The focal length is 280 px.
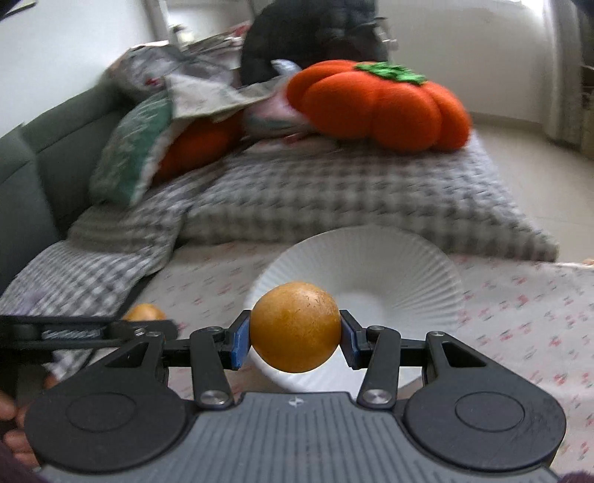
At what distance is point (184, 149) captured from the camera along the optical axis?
1.883ft

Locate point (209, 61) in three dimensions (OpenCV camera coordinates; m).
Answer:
(-0.338, -0.749, 0.861)

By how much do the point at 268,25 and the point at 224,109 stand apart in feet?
2.55

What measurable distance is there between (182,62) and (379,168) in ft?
3.23

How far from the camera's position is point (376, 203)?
34.9 cm

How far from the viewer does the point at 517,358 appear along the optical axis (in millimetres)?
195

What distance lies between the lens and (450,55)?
1423 millimetres

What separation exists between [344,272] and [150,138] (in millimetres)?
481

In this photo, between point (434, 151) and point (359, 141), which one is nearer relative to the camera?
point (434, 151)

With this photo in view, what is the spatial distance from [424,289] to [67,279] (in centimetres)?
58.0

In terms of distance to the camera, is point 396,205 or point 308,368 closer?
point 308,368

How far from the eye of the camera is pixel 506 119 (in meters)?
1.51

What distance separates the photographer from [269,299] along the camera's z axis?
0.428 feet

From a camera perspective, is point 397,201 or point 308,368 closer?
point 308,368

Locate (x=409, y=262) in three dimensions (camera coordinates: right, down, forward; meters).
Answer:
(0.126, 0.011, 0.285)

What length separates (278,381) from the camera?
209mm

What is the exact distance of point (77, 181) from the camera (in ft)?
2.15

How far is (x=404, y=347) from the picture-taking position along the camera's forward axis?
88 millimetres

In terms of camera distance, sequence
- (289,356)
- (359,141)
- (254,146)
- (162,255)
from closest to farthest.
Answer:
(289,356) < (162,255) < (359,141) < (254,146)

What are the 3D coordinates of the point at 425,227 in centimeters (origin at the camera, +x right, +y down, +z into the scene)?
(16.5, -3.2, 32.2)

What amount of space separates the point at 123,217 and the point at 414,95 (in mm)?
620

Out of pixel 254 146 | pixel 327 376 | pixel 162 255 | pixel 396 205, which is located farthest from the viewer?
pixel 254 146

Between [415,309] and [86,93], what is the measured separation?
1.20m
